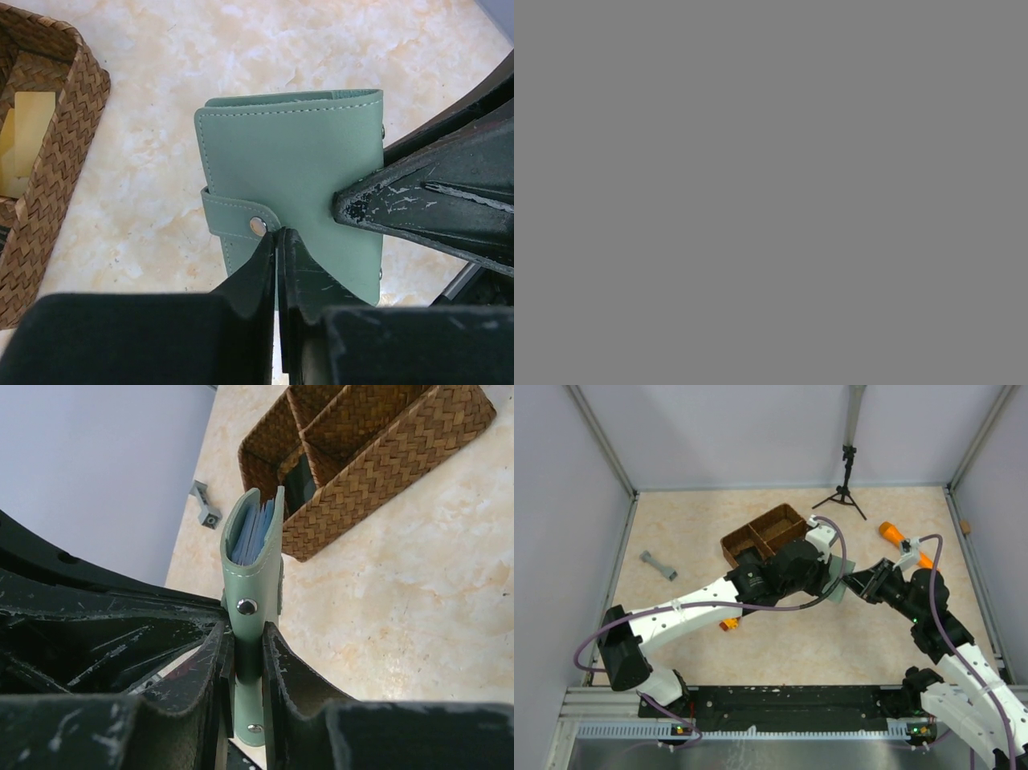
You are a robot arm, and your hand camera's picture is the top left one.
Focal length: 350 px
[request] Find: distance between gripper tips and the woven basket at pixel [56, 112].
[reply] 9 inches
